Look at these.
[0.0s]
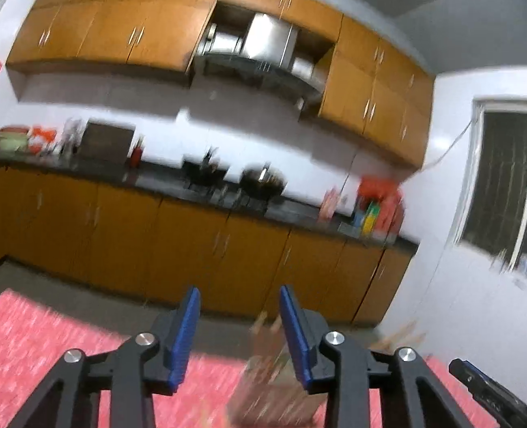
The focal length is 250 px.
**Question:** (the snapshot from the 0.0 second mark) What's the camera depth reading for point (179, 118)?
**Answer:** about 1.7 m

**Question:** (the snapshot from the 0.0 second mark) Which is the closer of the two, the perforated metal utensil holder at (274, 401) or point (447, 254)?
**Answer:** the perforated metal utensil holder at (274, 401)

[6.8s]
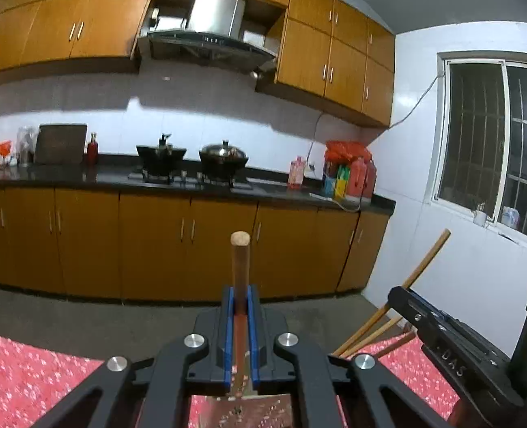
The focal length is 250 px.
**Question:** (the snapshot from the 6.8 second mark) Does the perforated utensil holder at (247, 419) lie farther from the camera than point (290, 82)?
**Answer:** no

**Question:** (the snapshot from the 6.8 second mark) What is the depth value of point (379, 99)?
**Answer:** about 1.8 m

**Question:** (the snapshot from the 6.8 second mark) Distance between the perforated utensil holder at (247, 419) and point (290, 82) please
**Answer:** about 1.7 m

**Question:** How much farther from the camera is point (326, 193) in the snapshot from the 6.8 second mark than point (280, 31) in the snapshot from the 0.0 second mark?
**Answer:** 0.6 m

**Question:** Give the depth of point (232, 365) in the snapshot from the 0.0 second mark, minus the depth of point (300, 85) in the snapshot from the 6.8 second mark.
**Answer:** -1.1 m

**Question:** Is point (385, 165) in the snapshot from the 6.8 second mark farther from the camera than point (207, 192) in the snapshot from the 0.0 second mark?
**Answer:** yes

